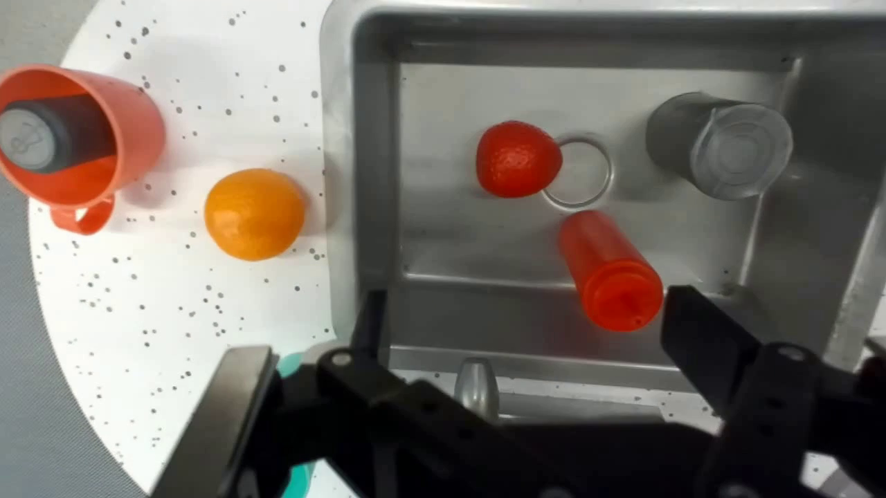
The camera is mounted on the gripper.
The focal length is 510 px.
Depth to the grey cylinder @ (718, 139), please. Answer in mm. Answer: 220
Tell me the distance from the viewpoint to the orange ball @ (253, 209). Answer in mm. Answer: 211
Can you estimate how wide the orange ball @ (253, 209) actually is? Answer in mm. Answer: 41
Does the grey cylinder @ (718, 139) surpass 55 mm in width? Answer: No
